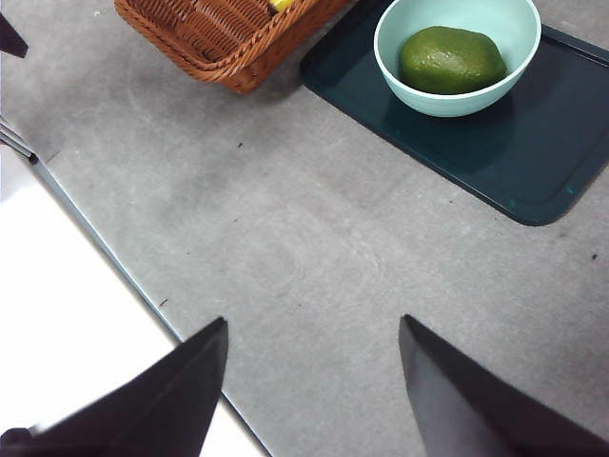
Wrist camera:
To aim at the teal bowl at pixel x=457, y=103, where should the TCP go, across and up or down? Right by 0.104 m, up by 0.043 m.
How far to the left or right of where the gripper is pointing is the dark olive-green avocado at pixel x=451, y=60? Right by 0.104 m.
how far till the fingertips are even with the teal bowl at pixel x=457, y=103 0.216 m.
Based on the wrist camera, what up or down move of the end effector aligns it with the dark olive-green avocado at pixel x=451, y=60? Up by 0.072 m.
